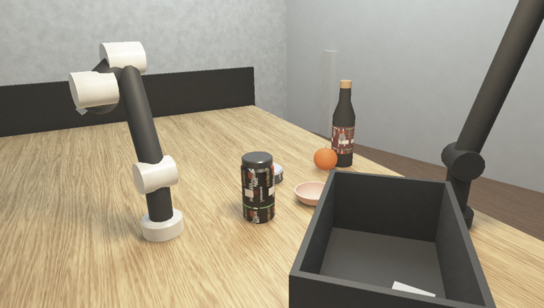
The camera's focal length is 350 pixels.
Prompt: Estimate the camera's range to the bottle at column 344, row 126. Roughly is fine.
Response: About 36 in.

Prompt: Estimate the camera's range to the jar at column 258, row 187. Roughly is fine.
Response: About 26 in.

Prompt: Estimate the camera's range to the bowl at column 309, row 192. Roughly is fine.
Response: About 32 in.

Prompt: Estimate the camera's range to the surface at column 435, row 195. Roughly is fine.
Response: About 23 in.

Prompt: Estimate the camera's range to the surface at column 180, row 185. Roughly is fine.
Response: About 34 in.

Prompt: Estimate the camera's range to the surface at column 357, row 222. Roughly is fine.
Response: About 26 in.

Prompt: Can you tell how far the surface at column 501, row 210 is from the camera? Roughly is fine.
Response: Approximately 90 in.

